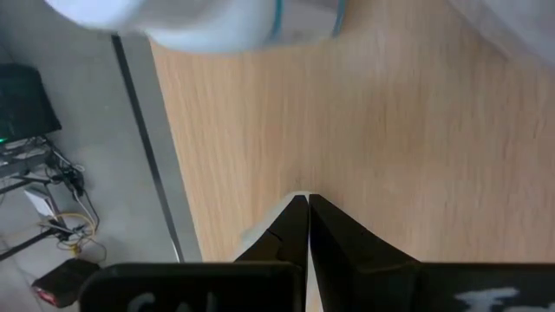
Prompt: Find the distance between the point at (521, 41) and the camera. Answer in metres. Roughly is fine. Number only.
Response: 0.08

Prompt: Find the distance between the point at (346, 148) and the camera. Answer in metres. Roughly is fine. Number only.
Response: 0.12

Prompt: Find the distance between the point at (242, 34) and the camera. Answer in metres. Roughly is fine. Number only.
Response: 0.06

Prompt: Find the distance between the point at (66, 236) and the camera. Answer in metres. Roughly is fine. Number only.
Response: 2.38

Prompt: Find the distance between the point at (319, 162) and the camera. Answer in metres. Roughly is fine. Number only.
Response: 0.13

Prompt: Find the distance between the point at (39, 103) and the camera. Answer in metres. Roughly is fine. Number only.
Response: 1.89

Prompt: How far is the point at (242, 34) from the point at (521, 41), in metres? Roughly is fine. Number only.
Response: 0.08

